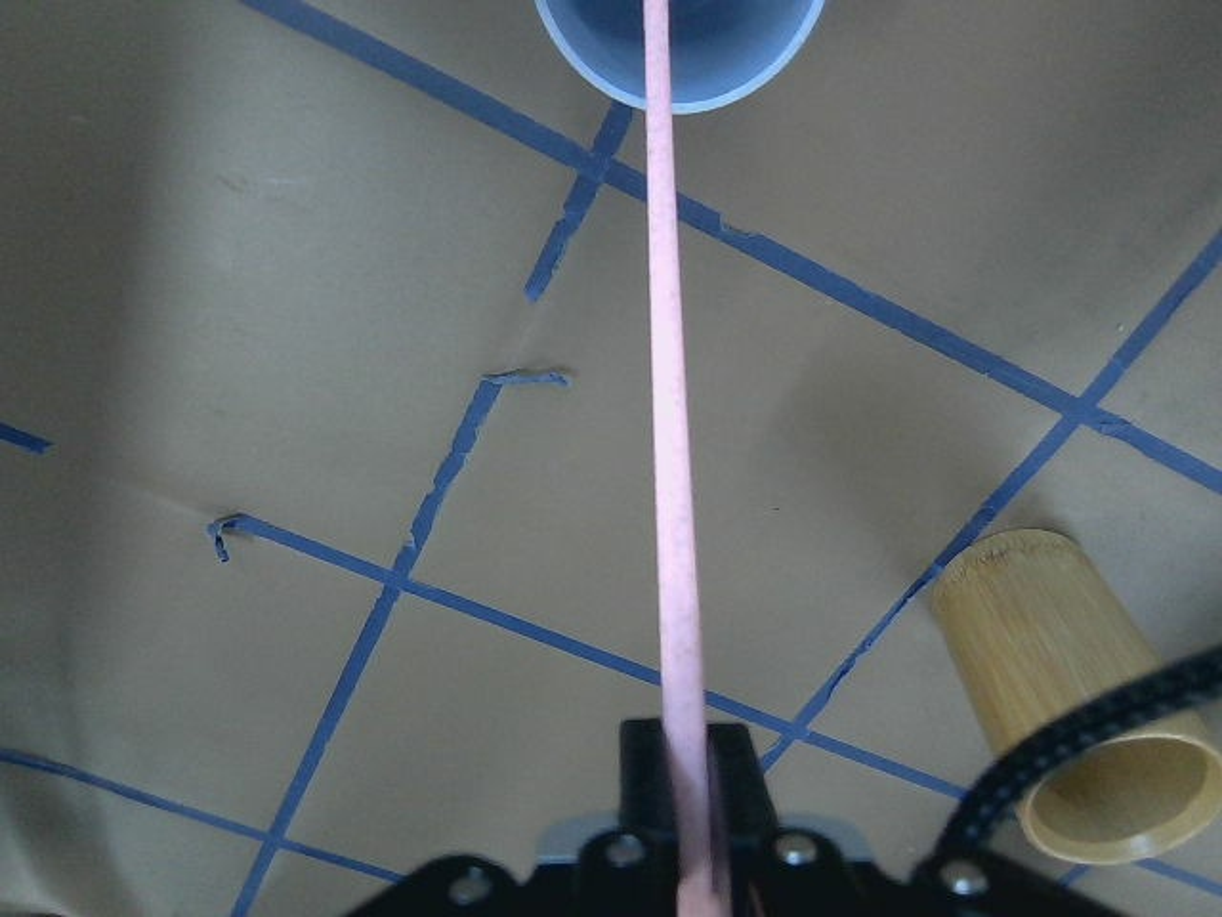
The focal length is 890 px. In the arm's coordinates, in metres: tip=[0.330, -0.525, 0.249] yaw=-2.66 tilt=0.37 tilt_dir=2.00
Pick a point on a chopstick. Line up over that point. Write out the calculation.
Chopstick: at (669, 421)
Where the gripper would land: (650, 318)
Gap right in the picture ≈ -0.001 m
Gap up in the picture ≈ 0.047 m, after correcting for the viewing angle (in raw pixels, the point is below the landing spot)
Picture right, in the arm's axes = (cos(yaw), sin(yaw)) = (cos(-2.66), sin(-2.66)) = (-0.886, -0.463)
Picture up, in the arm's axes = (-sin(yaw), cos(yaw)) = (0.463, -0.886)
Move = gap right × picture right + gap up × picture up = -0.001 × (-0.886, -0.463) + 0.047 × (0.463, -0.886) = (0.023, -0.041) m
Goal = tip + move = (0.330, -0.525) + (0.023, -0.041) = (0.353, -0.566) m
Distance to move = √(0.023² + (-0.041)²) = 0.047 m
Lined up already (within 0.02 m)? 0.047 ≥ 0.02, so no
